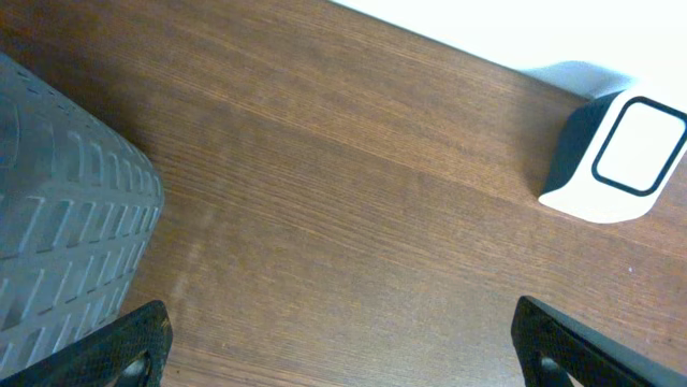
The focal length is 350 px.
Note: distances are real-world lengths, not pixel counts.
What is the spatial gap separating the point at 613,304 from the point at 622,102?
23.3cm

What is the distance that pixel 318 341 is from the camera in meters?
0.36

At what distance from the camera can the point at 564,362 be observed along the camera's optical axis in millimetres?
75

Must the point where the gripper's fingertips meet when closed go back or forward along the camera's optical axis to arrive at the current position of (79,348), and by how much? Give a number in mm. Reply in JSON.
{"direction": "back", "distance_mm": 28}

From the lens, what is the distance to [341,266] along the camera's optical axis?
37.0cm

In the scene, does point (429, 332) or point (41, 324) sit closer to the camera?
point (41, 324)

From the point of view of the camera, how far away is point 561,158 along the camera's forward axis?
1.244 ft

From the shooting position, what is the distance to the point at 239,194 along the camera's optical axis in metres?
0.36

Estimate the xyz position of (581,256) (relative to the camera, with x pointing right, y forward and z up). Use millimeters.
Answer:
(275, 401, -72)

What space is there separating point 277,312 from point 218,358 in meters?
0.07

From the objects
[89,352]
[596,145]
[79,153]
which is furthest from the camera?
[596,145]

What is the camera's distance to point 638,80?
0.37 meters

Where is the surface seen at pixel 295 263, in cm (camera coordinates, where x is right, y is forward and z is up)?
(-5.1, 36.5, -7.3)

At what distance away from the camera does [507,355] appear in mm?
383

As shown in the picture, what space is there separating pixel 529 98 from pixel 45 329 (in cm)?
47.9

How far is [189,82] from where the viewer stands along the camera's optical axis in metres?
0.37

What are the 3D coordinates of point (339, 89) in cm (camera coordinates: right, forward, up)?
(-0.5, 38.4, 11.5)

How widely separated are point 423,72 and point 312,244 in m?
0.23

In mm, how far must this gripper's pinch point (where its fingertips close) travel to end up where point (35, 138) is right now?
148

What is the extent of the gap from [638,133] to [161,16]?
0.49 meters

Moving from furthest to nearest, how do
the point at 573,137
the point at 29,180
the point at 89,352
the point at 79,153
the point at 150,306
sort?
the point at 573,137 → the point at 79,153 → the point at 29,180 → the point at 150,306 → the point at 89,352

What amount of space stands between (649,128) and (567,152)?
0.07m

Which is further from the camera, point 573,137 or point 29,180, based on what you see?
point 573,137

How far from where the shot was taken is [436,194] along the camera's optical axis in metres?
0.39

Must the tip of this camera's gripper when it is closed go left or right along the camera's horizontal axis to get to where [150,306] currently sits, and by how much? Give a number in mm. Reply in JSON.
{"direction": "left", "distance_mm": 48}

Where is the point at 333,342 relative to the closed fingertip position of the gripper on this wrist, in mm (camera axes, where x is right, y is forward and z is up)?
(-11, 268, -121)

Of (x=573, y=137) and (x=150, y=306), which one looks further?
(x=573, y=137)
